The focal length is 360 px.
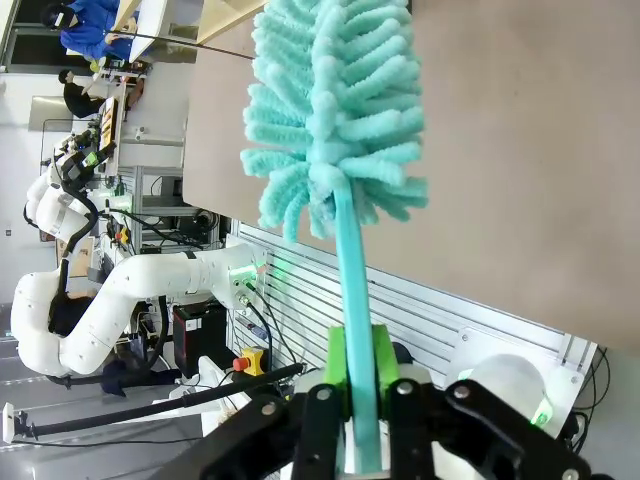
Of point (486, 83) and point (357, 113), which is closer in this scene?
point (357, 113)

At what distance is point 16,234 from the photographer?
384.9 cm

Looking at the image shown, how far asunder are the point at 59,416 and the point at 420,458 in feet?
14.040

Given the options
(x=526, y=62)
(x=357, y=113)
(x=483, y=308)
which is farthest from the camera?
(x=483, y=308)

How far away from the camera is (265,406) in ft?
0.328

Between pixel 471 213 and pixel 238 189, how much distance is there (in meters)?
0.569

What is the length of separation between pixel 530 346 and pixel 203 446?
19.73 inches

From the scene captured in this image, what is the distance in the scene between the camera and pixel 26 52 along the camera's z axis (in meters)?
3.252

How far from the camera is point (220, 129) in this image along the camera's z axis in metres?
0.880

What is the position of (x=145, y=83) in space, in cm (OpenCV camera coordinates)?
(-215.7, -214.4, 404.6)

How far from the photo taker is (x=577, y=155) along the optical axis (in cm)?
29.8

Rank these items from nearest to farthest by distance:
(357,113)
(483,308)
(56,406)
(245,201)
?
(357,113) → (483,308) → (245,201) → (56,406)

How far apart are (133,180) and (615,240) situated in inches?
82.88

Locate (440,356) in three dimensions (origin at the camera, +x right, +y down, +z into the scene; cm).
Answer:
(21.5, 18.0, 56.5)

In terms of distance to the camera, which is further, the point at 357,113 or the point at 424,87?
the point at 424,87

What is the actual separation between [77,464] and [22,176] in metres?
3.696

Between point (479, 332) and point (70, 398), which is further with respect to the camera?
point (70, 398)

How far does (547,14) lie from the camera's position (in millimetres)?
289

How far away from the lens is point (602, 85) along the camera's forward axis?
0.855 feet

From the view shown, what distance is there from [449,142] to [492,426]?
1.323 ft

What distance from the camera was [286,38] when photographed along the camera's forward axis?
0.467 ft

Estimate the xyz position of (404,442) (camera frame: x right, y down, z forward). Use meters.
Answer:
(0.023, 0.049, 0.081)

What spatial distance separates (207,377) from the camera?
1.079m
